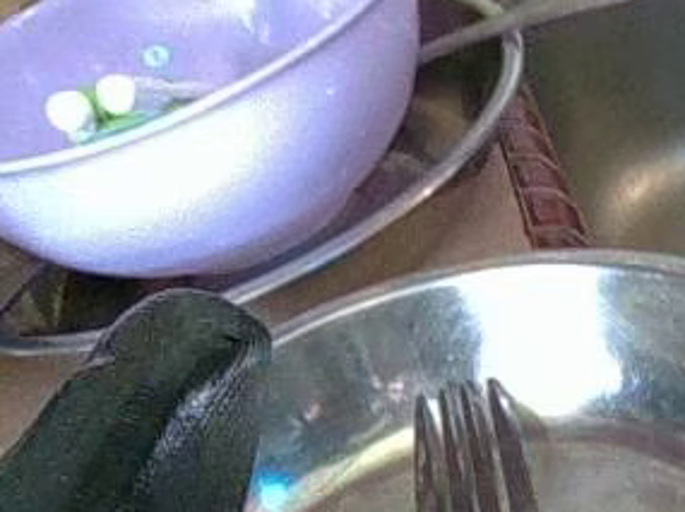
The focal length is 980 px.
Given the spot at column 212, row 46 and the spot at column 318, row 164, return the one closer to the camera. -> The spot at column 318, row 164
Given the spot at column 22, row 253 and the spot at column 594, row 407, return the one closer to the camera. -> The spot at column 594, row 407
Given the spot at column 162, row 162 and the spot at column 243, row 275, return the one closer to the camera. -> The spot at column 162, row 162
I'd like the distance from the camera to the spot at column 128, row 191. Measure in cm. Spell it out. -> Twenty-two centimetres
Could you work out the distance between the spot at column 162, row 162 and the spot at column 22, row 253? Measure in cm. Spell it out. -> Eight centimetres
